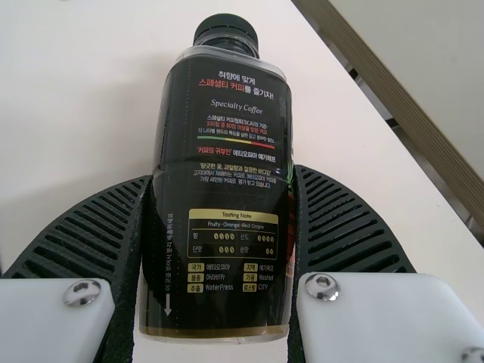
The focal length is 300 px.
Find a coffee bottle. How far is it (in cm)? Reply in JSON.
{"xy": [218, 182], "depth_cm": 9.9}
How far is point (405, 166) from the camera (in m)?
0.250
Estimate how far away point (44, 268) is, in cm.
7.5
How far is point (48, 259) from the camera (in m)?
0.079
